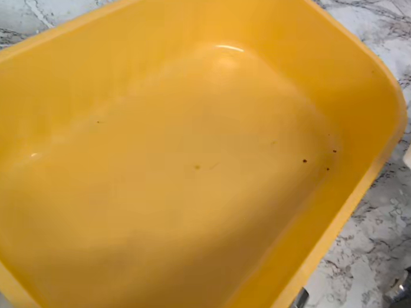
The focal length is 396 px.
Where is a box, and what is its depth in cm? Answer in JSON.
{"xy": [163, 175], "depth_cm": 23.2}
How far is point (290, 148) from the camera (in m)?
0.271
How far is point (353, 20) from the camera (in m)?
0.378
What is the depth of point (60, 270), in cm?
19.0
